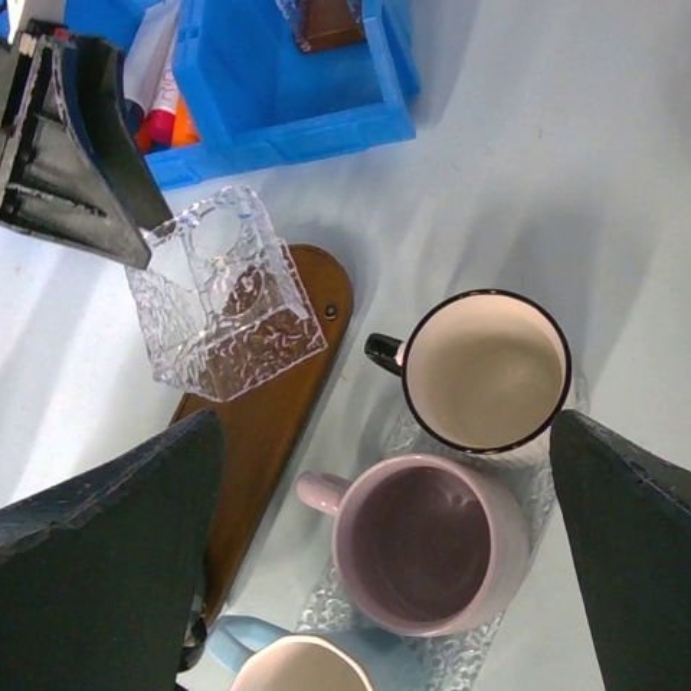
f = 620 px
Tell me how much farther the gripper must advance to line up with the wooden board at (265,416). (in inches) 6.3 in
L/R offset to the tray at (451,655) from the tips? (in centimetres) 4.1 cm right
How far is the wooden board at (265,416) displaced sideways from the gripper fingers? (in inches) 3.4 in left
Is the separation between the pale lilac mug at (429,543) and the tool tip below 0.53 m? Yes
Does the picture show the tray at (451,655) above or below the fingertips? Below
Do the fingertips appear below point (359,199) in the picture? Yes
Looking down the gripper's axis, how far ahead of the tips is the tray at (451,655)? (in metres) 0.012 m
